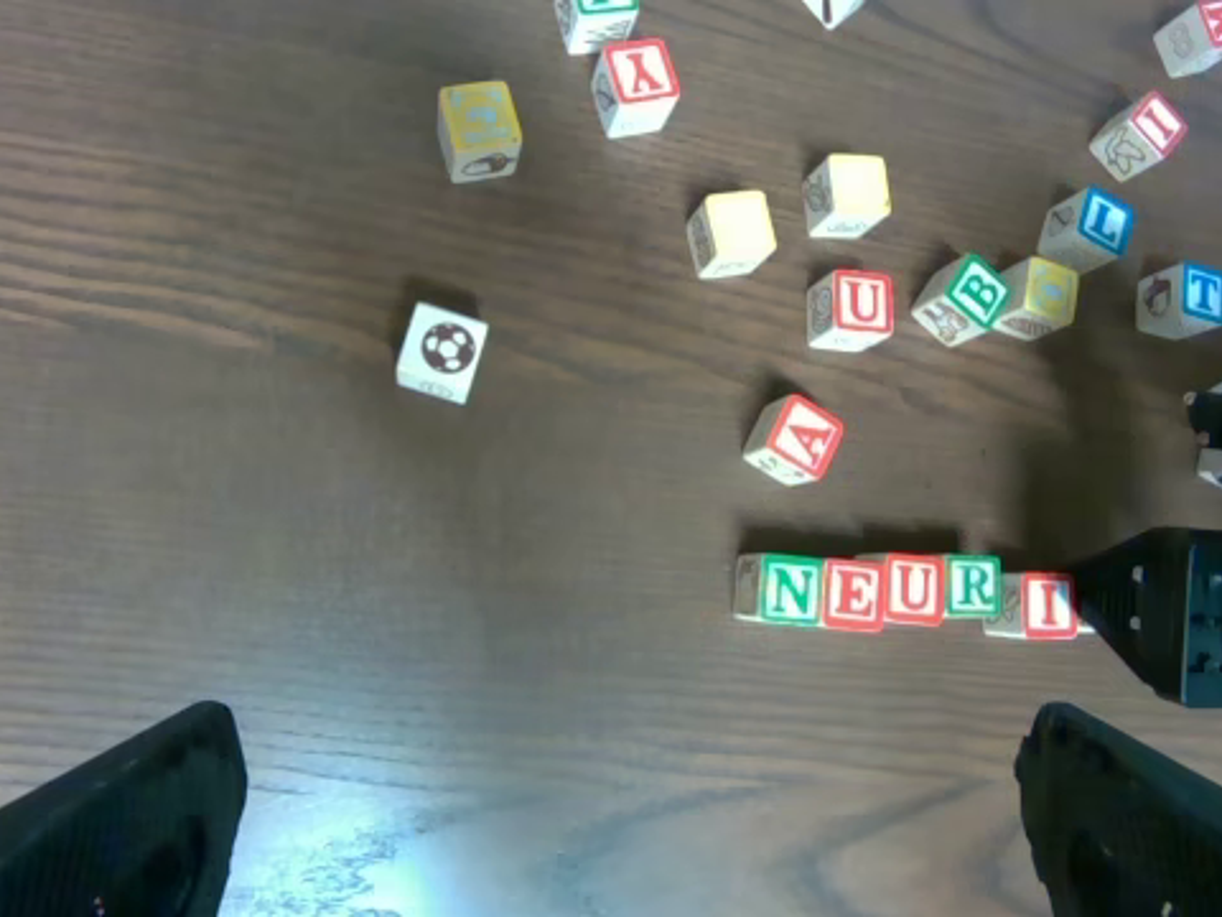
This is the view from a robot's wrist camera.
Operator: To line the patterned cube located at [798, 436] up vertically with the yellow-faced cube located at [479, 131] in the picture, must the patterned cube located at [798, 436] slide to the right?
Robot: no
Operator: Taking the top-left corner as the origin, which would have the maximum y pixel coordinate, the yellow-faced cube located at [479, 131] or the patterned cube located at [798, 436]?
Robot: the patterned cube
